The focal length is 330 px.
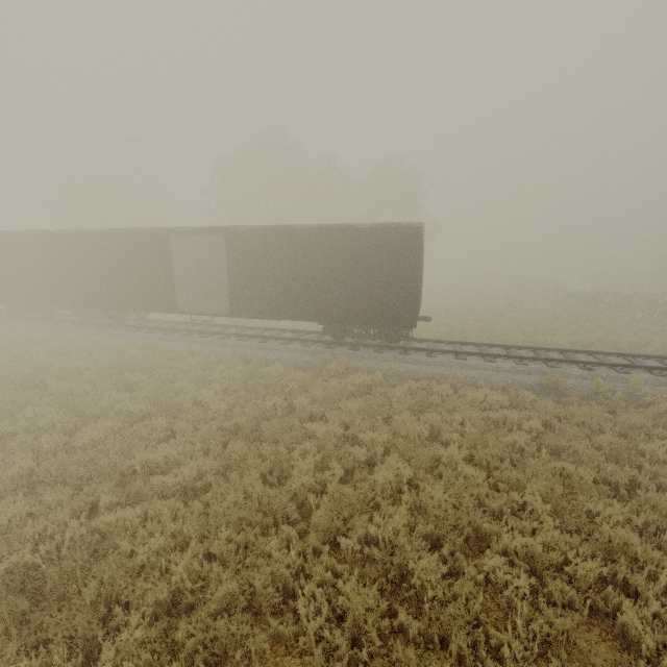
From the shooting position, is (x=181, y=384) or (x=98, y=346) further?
(x=98, y=346)

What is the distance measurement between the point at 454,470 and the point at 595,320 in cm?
2004

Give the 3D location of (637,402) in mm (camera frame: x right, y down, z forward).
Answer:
(8875, 2025, 9742)

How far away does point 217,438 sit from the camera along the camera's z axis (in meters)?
7.69

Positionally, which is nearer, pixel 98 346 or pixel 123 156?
pixel 98 346

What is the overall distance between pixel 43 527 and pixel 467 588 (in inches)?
250

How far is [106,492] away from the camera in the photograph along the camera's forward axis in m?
6.12

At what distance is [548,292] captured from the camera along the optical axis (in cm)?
3103

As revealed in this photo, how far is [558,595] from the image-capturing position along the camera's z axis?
4375 millimetres

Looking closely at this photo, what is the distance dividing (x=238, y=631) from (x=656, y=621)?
15.9 ft

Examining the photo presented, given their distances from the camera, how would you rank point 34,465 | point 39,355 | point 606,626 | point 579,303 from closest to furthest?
point 606,626, point 34,465, point 39,355, point 579,303

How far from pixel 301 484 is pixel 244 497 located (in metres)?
1.04

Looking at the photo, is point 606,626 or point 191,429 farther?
point 191,429

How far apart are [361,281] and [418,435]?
648 cm

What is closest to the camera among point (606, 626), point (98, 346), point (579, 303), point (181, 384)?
point (606, 626)

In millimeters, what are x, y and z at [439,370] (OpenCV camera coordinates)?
(3762, 1316, 11859)

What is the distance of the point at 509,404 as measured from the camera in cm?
962

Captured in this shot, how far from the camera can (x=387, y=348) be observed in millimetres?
13703

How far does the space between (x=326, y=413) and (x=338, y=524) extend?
3.64 metres

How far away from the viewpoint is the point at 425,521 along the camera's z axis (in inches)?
206

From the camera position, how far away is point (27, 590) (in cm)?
436

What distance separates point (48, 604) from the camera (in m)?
4.32
